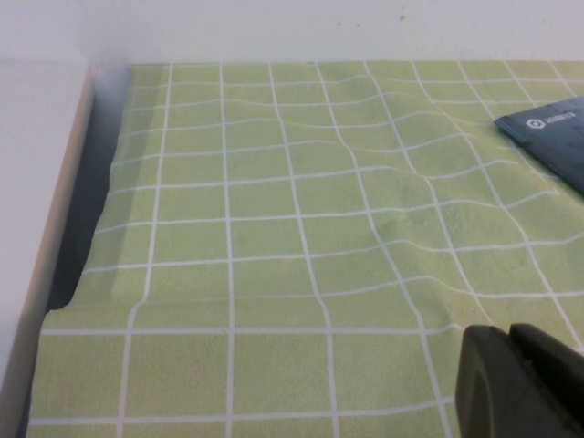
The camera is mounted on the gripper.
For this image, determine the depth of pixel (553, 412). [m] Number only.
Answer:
0.078
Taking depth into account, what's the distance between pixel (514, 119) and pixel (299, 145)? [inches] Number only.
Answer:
8.4
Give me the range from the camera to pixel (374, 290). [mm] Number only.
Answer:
350
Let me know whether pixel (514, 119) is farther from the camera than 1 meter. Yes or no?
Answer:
no
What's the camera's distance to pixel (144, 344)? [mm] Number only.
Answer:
303
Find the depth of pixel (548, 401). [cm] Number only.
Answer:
8.1
